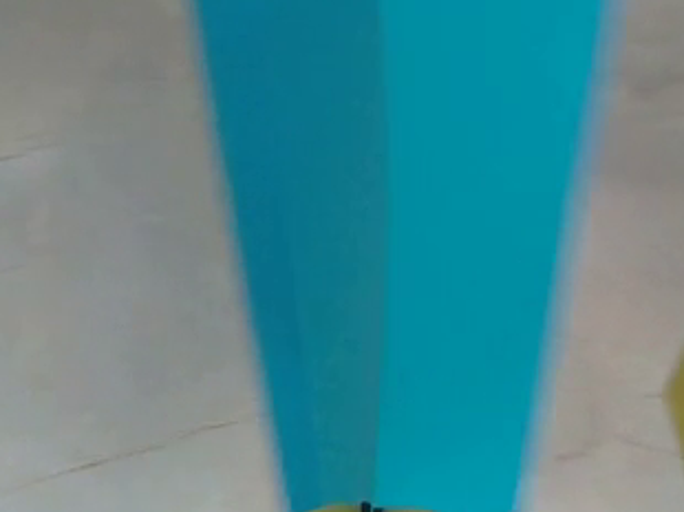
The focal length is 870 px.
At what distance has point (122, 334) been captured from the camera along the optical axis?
227 mm

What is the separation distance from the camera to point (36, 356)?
8.62 inches

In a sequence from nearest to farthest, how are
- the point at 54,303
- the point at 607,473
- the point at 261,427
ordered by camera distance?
the point at 54,303 < the point at 261,427 < the point at 607,473

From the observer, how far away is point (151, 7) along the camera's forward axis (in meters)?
0.23

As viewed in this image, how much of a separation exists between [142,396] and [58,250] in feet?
0.14

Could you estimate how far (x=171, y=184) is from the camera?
23.1cm

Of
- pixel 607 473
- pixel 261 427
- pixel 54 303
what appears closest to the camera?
pixel 54 303

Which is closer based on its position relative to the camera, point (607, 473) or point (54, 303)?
point (54, 303)

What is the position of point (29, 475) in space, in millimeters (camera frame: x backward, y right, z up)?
(-219, -78, -55)

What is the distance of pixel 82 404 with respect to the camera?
0.733ft

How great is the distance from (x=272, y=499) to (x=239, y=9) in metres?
0.14

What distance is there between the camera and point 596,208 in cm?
28.5

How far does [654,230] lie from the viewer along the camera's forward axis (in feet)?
0.97

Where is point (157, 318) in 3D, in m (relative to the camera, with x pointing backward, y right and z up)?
(-0.230, -0.048, -0.016)

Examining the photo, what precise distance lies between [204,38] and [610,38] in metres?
0.14

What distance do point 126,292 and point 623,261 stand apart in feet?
0.54

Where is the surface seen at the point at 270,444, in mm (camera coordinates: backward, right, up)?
(-243, -20, -52)

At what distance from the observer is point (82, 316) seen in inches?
8.77

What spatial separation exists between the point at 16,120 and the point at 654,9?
21.0 cm

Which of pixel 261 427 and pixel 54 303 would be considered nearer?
pixel 54 303

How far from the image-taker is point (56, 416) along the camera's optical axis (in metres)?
0.22

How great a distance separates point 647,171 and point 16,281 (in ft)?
0.67
